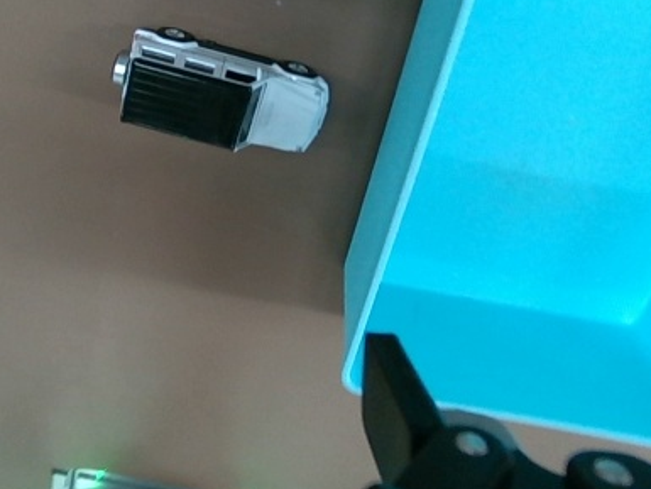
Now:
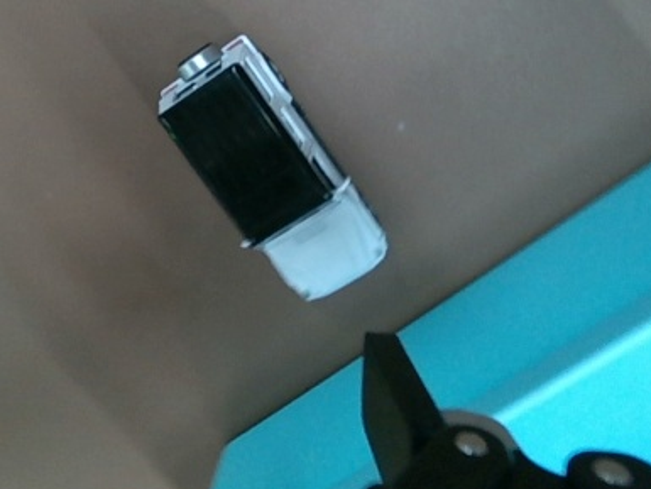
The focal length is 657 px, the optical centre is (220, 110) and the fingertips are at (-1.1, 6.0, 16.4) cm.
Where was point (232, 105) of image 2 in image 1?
[150, 83]
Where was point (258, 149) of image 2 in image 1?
[183, 96]
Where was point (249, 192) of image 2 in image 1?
[202, 122]
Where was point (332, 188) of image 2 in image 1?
[251, 82]
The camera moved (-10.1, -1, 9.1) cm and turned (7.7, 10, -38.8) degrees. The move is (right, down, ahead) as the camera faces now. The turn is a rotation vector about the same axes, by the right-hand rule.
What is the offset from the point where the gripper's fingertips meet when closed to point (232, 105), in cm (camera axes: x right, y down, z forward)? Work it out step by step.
Match in image 1: (150, 83)
Lens distortion: small
Without the rotation = (150, 83) rotated by (-7.7, -10, 38.8) degrees = (44, 88)
Parallax in x = 44 − 232 = -188 px
Pixels from centre = 44 − 220 = -176 px
Depth = (focal length × move right − pixels from centre × move ahead) / parallax = (657 × (-10.1) − (-176) × 9.1) / (-188) = (-6635.7 − (-1601.6)) / (-188) = -5034.1 / (-188) = 26.8 cm
Right of the camera = (x − centre x) × depth / focal length = (232 − 220) × 26.8 / 657 = 0.5 cm
Down from the camera = (y − centre y) × depth / focal length = (105 − 110) × 26.8 / 657 = -0.2 cm
From the fingertips = (right, down, depth) − fingertips = (0.5, -0.2, 26.8) − (-1.1, 6.0, 16.4) = (1.6, -6.2, 10.4) cm
Between the fingers? no
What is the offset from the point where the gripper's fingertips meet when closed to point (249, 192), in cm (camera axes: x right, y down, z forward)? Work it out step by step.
Match in image 1: (202, 122)
Lens distortion: small
Without the rotation = (202, 122) rotated by (-7.7, -10, 38.8) degrees = (60, 153)
Parallax in x = 60 − 249 = -189 px
Pixels from centre = 60 − 220 = -160 px
Depth = (focal length × move right − pixels from centre × move ahead) / parallax = (657 × (-10.1) − (-160) × 9.1) / (-189) = (-6635.7 − (-1456)) / (-189) = -5179.7 / (-189) = 27.4 cm
Right of the camera = (x − centre x) × depth / focal length = (249 − 220) × 27.4 / 657 = 1.2 cm
Down from the camera = (y − centre y) × depth / focal length = (192 − 110) × 27.4 / 657 = 3.4 cm
From the fingertips = (right, down, depth) − fingertips = (1.2, 3.4, 27.4) − (-1.1, 6.0, 16.4) = (2.3, -2.6, 11.0) cm
Between the fingers? no
